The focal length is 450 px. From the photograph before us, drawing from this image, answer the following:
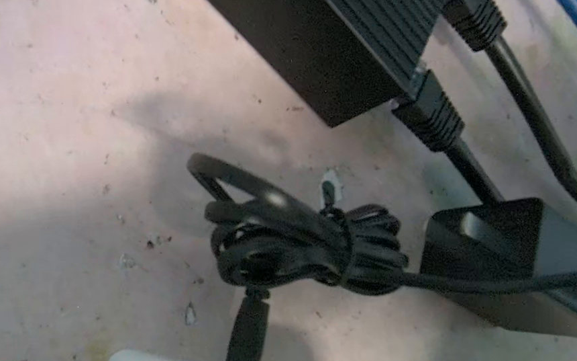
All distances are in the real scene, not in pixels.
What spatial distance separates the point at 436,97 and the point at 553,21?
119 mm

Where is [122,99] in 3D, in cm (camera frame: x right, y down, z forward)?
(-4.2, -1.9, 11.2)

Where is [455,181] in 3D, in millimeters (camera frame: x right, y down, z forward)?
(58, 2, 190)

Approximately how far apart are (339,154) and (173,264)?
2.65 inches

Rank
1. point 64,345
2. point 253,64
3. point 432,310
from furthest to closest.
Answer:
point 432,310 > point 253,64 > point 64,345

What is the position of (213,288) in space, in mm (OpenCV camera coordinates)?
(-21, 27, 119)

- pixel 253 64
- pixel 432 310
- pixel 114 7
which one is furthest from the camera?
pixel 432 310

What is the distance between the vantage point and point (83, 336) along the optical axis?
9.5 centimetres

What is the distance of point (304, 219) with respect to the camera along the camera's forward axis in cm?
10.0

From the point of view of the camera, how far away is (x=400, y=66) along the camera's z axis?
0.135m

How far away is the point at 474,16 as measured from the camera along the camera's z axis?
0.590 feet

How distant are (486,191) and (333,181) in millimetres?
61

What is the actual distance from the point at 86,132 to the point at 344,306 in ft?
0.301

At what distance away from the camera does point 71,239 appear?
9.7 cm

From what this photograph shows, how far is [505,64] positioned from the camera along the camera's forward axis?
0.635 ft

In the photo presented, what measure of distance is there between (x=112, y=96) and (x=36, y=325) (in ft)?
0.182

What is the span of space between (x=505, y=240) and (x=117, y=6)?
0.427ft

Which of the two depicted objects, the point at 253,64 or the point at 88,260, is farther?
the point at 253,64

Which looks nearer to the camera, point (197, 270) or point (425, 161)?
point (197, 270)

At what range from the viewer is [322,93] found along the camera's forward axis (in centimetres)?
14.5

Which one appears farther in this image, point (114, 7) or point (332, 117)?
point (332, 117)

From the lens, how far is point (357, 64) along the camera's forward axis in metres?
0.133

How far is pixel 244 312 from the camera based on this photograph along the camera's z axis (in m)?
0.110
